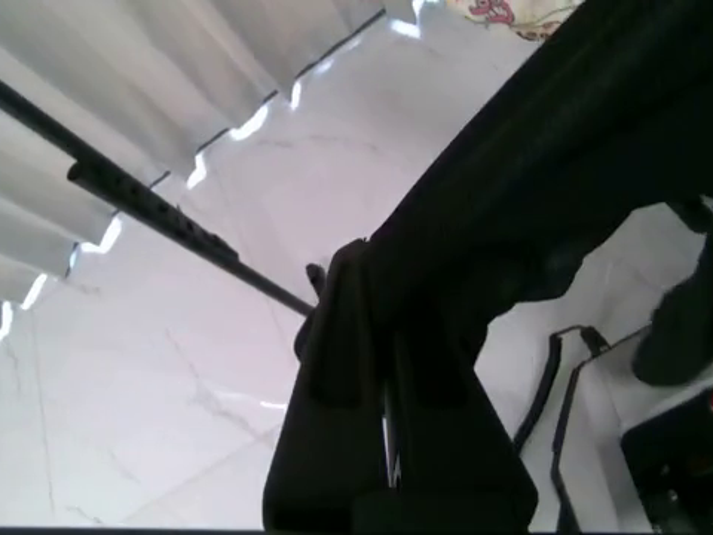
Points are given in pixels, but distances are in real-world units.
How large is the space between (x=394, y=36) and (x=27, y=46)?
0.846 m

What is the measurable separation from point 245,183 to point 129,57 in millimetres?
412

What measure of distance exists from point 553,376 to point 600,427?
20.2cm

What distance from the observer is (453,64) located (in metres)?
1.207

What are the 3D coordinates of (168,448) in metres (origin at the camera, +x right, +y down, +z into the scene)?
(-0.431, 0.417, 1.088)

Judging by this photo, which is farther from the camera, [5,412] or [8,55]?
[5,412]

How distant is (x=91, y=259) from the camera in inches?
52.37

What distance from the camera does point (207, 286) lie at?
3.962ft

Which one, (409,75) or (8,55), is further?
(409,75)

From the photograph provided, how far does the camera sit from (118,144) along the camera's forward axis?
1186 mm

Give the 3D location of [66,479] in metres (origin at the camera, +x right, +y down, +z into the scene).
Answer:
(-0.712, 0.521, 1.140)

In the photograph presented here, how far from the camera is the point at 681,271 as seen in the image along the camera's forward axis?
3.049ft

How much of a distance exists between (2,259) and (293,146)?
0.814 metres

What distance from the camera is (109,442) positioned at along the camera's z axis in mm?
1140

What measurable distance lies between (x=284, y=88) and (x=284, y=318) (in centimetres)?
63.6

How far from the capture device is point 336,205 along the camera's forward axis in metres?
1.200

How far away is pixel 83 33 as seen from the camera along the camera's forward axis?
2.961 feet

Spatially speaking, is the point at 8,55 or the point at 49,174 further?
the point at 49,174

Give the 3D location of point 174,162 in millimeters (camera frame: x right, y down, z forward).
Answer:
(-491, -283, 1287)

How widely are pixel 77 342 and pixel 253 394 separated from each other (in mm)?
565

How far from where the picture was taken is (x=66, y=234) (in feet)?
4.076
